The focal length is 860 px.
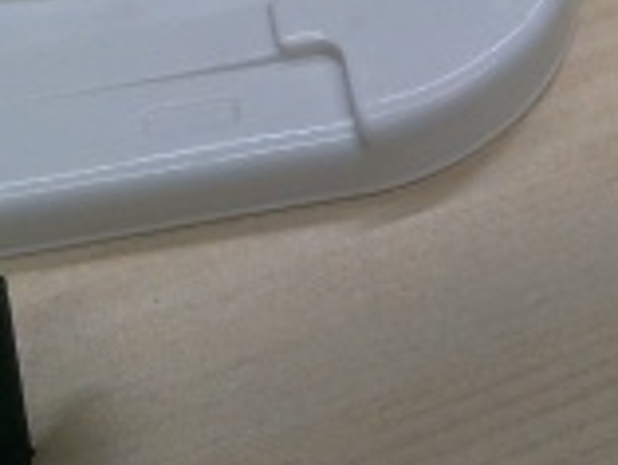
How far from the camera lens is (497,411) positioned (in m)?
0.100

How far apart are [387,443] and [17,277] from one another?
0.052 m

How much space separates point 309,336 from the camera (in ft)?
0.347

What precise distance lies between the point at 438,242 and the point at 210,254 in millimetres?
30

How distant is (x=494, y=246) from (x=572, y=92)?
28 mm

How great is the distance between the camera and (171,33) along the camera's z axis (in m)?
0.117

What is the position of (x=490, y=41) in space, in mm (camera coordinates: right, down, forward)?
(23, -24, 109)

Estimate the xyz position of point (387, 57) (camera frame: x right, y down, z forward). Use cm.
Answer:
(1.0, -2.2, 10.9)

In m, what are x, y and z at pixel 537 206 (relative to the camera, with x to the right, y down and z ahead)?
(0.030, -0.003, 0.112)

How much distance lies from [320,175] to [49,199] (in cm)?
3.3

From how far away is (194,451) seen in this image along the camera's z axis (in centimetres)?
10.0

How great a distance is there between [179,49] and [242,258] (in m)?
0.029

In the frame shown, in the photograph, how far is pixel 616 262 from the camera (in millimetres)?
108

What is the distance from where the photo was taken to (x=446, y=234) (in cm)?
11.1

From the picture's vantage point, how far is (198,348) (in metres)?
0.106

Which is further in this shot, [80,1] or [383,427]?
[80,1]

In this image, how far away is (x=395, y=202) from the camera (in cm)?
11.4

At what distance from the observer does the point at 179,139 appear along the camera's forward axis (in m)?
0.108

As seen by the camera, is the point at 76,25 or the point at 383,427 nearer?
the point at 383,427
